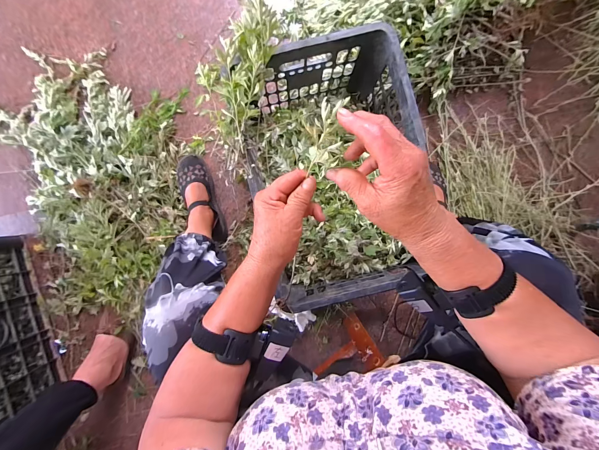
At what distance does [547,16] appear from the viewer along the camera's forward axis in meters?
0.754

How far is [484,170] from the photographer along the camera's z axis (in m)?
0.747

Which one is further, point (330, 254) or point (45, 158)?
point (45, 158)

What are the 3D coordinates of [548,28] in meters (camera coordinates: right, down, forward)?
(0.724, -0.571, 0.788)

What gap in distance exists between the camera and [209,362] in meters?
0.293

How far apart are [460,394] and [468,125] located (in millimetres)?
768

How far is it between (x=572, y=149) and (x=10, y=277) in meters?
1.626

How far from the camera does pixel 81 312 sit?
785mm

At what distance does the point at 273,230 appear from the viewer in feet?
0.937

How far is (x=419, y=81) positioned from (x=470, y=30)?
17.0 centimetres

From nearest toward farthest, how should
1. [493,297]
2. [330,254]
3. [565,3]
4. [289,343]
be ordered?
[493,297]
[289,343]
[330,254]
[565,3]

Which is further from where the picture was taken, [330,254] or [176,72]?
[176,72]

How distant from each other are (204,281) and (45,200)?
633 mm

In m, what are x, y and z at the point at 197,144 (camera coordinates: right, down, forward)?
(-0.291, -0.227, 0.768)

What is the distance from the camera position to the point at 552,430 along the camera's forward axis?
223mm

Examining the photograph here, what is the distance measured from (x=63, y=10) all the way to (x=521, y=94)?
1.327m

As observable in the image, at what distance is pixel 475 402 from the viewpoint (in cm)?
23.9

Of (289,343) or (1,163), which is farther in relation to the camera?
(1,163)

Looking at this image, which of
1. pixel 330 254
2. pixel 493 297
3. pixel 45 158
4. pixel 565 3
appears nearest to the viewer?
pixel 493 297

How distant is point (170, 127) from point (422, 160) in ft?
2.431

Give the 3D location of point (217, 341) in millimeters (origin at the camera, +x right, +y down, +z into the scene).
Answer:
(-89, 126, 293)

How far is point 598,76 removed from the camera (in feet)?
2.623

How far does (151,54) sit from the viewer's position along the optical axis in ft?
2.528
